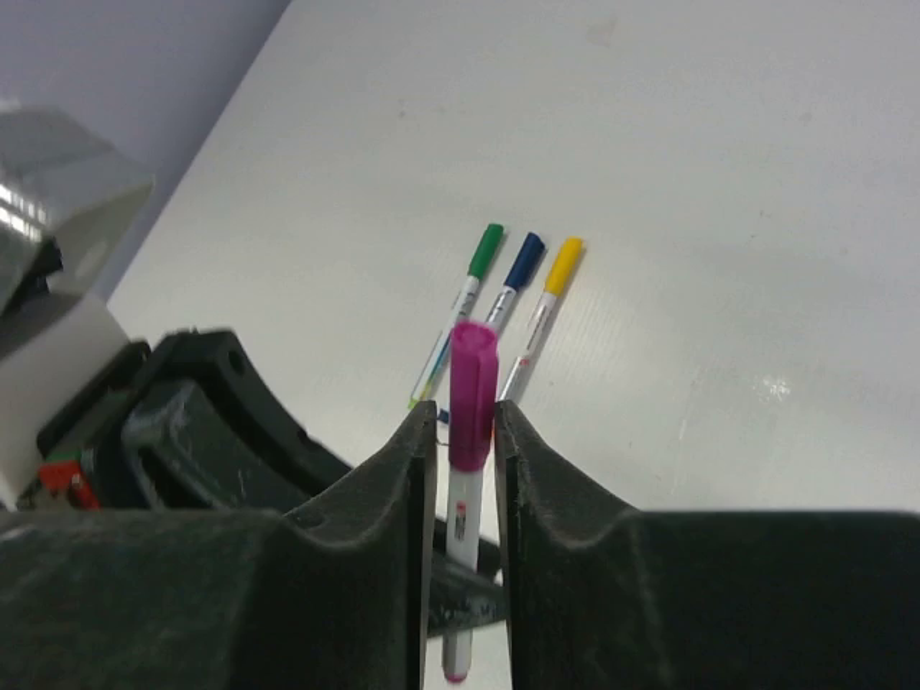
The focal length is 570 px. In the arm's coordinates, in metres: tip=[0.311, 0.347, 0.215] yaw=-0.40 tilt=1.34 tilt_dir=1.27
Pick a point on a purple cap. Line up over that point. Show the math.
Purple cap: at (475, 344)
Where the gripper would land: (465, 412)
Gap right in the image ≈ 0.009 m
Gap up in the image ≈ 0.012 m
Image right, in the arm's axes = (cos(yaw), sin(yaw)) = (cos(-0.40), sin(-0.40)) = (0.921, -0.389)
Image up, in the arm's axes = (-sin(yaw), cos(yaw)) = (0.389, 0.921)
Move = gap right × image right + gap up × image up = 0.009 × (0.921, -0.389) + 0.012 × (0.389, 0.921) = (0.013, 0.008) m
Target = tip + move = (0.311, 0.347) + (0.013, 0.008) = (0.324, 0.355) m
Distance to move = √(0.013² + 0.008²) = 0.015 m
Lined up before moving (within 0.02 m)? 0.015 < 0.02, so yes
